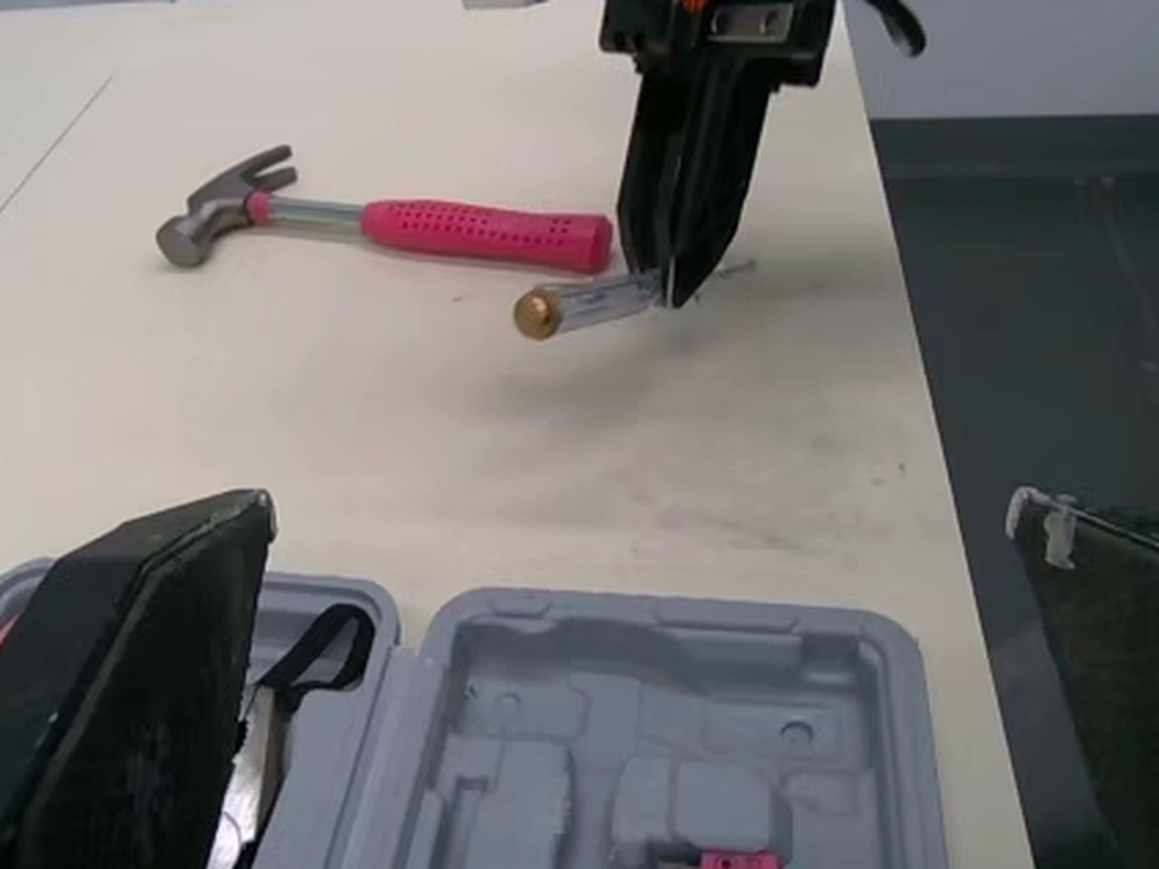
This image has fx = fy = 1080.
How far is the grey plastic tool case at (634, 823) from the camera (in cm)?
23.3
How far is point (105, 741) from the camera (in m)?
0.064
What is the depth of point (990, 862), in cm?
23.1
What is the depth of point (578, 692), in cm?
26.1
